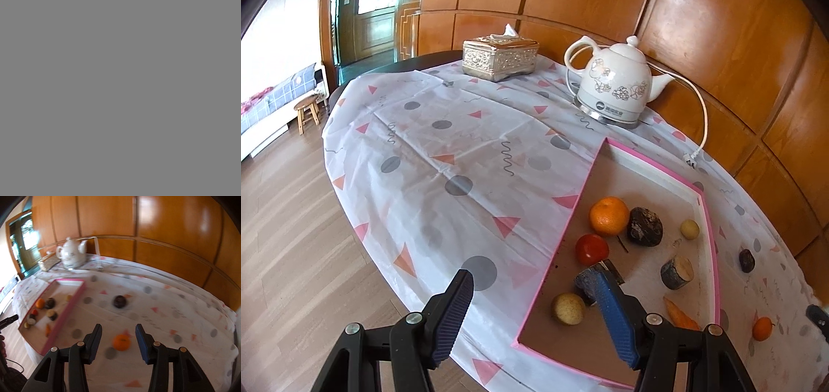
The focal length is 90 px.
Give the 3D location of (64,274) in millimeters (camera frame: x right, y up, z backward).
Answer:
(-290, 140, -423)

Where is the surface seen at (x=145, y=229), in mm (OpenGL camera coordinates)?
(116, 309, -296)

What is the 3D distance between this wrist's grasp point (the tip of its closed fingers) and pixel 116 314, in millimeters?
137

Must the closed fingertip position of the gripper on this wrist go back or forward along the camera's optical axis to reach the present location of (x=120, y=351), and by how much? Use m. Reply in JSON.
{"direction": "forward", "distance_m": 0.066}

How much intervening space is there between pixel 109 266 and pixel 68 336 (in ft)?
1.242

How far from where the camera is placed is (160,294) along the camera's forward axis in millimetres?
314

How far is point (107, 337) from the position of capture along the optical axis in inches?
8.60

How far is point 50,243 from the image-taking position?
2.099ft

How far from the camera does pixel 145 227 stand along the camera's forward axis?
11.39 inches

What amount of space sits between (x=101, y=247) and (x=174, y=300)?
18.06 inches

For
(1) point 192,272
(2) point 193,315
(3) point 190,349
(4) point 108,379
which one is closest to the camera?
(4) point 108,379

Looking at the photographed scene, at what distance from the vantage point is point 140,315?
26.5cm

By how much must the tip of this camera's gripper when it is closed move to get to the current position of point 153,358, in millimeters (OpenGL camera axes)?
(27, -10, 68)

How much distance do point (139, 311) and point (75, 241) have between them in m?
0.496

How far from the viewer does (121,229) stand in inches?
13.48

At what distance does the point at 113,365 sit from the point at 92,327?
0.115 metres

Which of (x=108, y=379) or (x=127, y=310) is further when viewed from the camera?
(x=127, y=310)

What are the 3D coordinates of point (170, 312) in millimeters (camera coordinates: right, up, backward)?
(171, -36, -269)

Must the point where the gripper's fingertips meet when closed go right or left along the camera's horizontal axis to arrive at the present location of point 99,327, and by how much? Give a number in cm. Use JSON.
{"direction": "left", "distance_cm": 2.4}

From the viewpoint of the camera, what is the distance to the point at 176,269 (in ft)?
1.151

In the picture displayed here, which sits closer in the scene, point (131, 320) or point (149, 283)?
point (131, 320)

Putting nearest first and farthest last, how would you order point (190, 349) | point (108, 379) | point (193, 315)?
point (108, 379) < point (190, 349) < point (193, 315)

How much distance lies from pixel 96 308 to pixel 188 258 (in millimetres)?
422

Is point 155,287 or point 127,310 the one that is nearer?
point 127,310

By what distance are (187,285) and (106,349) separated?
42.1 centimetres

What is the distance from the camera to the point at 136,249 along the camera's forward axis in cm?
38.9

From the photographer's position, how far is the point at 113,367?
16.8 cm
